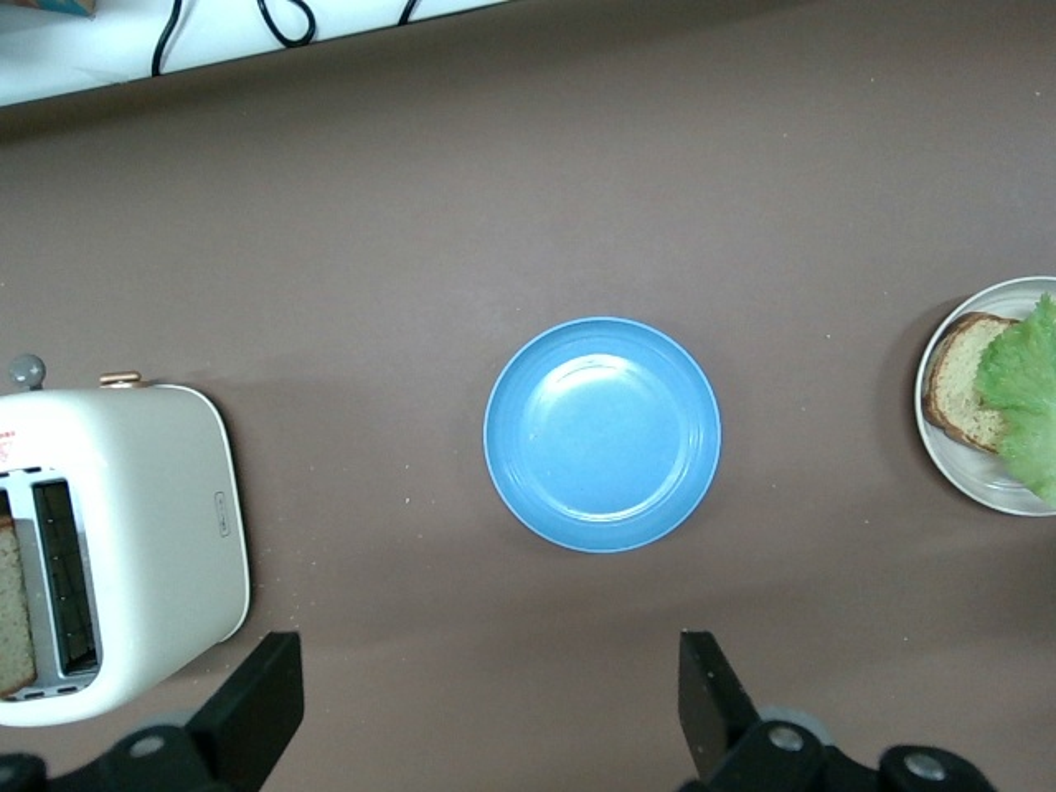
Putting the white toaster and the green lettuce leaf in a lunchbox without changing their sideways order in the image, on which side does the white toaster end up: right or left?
left

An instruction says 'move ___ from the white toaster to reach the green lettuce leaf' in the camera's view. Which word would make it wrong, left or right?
left

